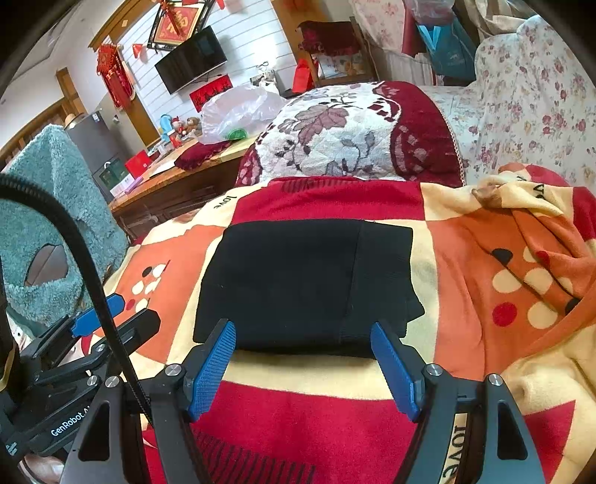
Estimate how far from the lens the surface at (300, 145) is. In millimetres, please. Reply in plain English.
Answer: The camera is 441 millimeters from the surface at (300, 145).
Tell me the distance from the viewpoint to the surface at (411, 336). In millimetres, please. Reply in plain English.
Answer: It's roughly 198 millimeters from the lens.
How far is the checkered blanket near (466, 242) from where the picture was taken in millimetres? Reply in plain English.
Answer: About 240 millimeters.
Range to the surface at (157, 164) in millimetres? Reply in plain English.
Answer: Roughly 1290 millimeters from the viewpoint.
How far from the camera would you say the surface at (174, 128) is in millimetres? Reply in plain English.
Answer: Depth: 1780 millimeters.
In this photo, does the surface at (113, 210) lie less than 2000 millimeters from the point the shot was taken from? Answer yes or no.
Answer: Yes
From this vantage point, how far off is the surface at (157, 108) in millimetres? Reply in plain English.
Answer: Looks like 1694 millimeters.
